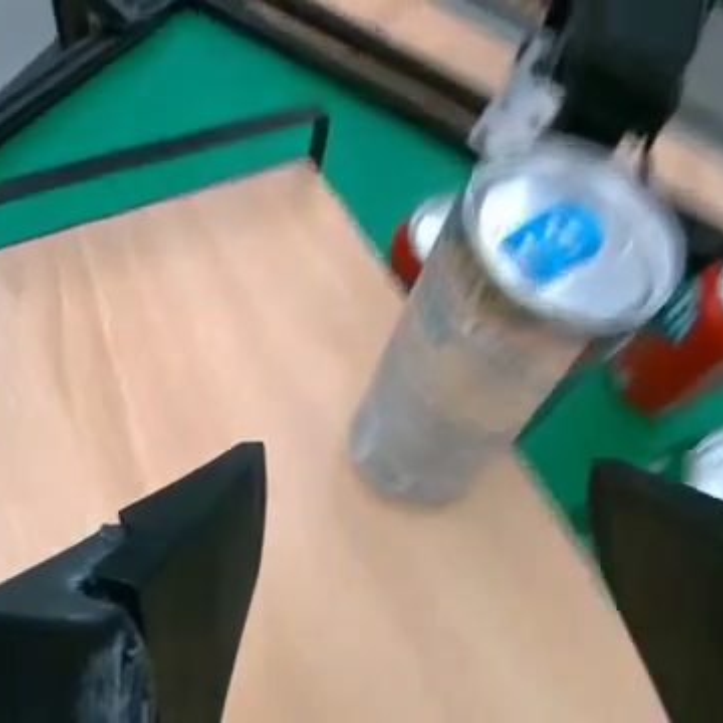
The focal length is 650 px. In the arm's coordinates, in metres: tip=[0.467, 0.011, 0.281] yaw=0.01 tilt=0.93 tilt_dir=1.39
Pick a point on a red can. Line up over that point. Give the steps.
Red can: pixel (420, 223)
Spot straight below the gripper: (302, 625)
Gap right in the image: about 0.057 m
Gap up in the image: about 0.208 m
Image right, in the arm's axes = (cos(yaw), sin(yaw)) = (cos(0.01), sin(0.01)) = (1.000, 0.010)
Image up, in the arm's axes = (-sin(yaw), cos(yaw)) = (-0.010, 1.000)
Move = gap right * image right + gap up * image up = 0.057 * (1.000, 0.010) + 0.208 * (-0.010, 1.000) = (0.055, 0.209) m
Goal = tip + move = (0.467, 0.011) + (0.055, 0.209) = (0.522, 0.220) m
Length of the move = sqrt(0.055^2 + 0.209^2) = 0.216 m
Lined up before moving (within 0.02 m)? 0.216 >= 0.02, so no
